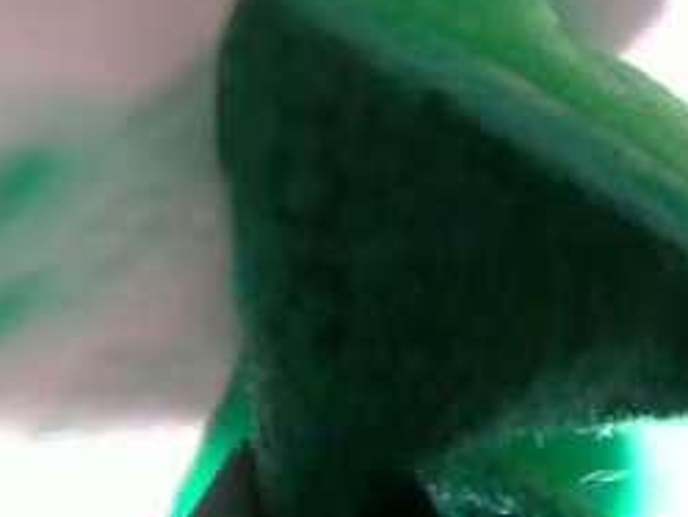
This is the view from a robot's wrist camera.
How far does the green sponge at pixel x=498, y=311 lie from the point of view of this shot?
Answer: 9.3cm
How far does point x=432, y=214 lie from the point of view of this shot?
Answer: 8.9cm
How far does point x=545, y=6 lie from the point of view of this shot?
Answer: 10.6cm
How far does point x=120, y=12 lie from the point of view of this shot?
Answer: 8.8cm
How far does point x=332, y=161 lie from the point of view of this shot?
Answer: 8.7cm
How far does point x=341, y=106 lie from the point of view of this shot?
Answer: 8.7cm
